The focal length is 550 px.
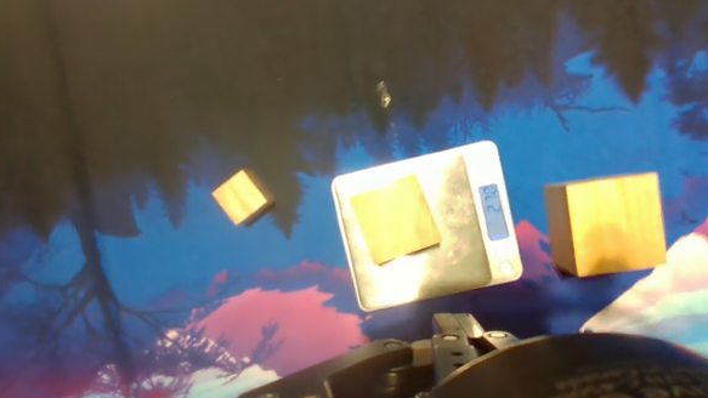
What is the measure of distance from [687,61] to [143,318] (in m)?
0.462

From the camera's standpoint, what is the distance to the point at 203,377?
1.438 feet

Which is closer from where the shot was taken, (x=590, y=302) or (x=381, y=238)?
(x=381, y=238)

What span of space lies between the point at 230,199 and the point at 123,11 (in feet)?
0.573

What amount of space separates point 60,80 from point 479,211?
0.343 meters

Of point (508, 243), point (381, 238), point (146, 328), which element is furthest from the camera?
point (146, 328)

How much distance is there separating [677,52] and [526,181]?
146mm

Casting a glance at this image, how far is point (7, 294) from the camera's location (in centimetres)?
44.7

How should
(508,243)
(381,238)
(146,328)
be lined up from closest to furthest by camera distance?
(381,238), (508,243), (146,328)

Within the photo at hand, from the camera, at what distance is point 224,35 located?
430 millimetres

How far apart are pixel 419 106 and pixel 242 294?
203mm

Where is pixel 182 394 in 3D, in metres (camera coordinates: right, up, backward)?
(-0.136, -0.156, -0.439)

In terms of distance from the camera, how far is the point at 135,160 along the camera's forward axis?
438mm

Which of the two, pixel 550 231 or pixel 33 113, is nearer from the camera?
pixel 550 231

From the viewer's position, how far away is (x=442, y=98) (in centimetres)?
42.1

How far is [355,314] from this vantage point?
43.0 centimetres

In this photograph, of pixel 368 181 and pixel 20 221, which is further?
pixel 20 221

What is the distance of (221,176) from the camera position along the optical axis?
1.425 ft

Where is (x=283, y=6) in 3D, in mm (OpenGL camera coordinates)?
(-54, 149, -427)

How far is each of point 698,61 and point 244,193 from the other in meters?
0.352

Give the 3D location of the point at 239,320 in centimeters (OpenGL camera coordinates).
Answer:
(-9.0, -9.6, -43.6)

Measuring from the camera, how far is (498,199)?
0.410 meters

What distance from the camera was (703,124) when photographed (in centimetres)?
40.9
